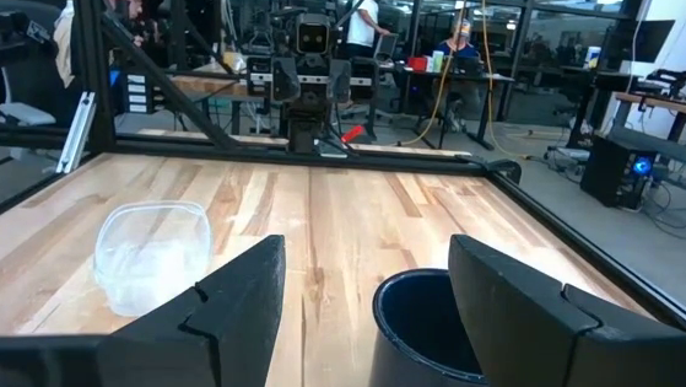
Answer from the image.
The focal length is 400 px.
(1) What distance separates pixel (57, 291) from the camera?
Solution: Close to 34.7 centimetres.
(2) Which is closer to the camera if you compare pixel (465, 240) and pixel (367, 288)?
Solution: The closer one is pixel (465, 240).
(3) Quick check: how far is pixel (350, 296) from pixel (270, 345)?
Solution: Somewhere around 30.5 centimetres.
